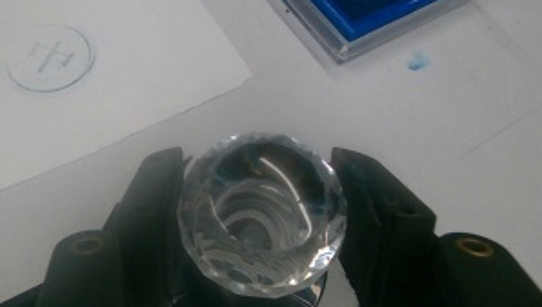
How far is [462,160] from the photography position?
0.18 meters

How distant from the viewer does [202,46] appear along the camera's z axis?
18.1 cm

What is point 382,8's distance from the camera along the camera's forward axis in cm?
18.7

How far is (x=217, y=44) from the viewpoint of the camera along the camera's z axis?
183 millimetres

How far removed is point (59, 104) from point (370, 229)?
0.14 meters

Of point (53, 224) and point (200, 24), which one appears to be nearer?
point (53, 224)

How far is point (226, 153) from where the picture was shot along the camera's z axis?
0.299 feet

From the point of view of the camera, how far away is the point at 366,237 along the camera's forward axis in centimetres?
8.5

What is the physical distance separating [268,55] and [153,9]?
2.35 inches

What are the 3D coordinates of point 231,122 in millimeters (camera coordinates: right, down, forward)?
(-17, -13, 166)

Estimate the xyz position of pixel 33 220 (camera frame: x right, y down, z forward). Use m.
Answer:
(-0.087, 0.025, 0.135)

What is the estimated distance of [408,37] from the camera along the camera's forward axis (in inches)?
7.96

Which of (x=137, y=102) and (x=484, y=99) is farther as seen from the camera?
(x=484, y=99)

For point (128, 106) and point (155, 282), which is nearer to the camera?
point (155, 282)

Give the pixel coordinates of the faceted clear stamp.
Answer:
[260,213]

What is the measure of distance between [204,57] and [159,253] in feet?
0.40

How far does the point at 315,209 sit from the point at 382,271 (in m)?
0.02

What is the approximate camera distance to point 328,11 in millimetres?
182
